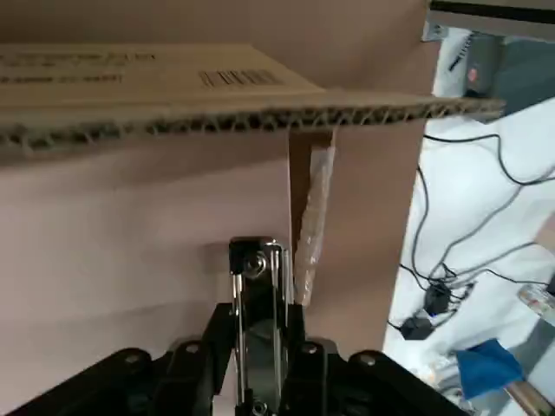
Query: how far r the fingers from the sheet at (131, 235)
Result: Approximately 7.4 centimetres.
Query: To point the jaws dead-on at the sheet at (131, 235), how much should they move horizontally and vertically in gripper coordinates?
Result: 6.2 centimetres left, 3.9 centimetres up.
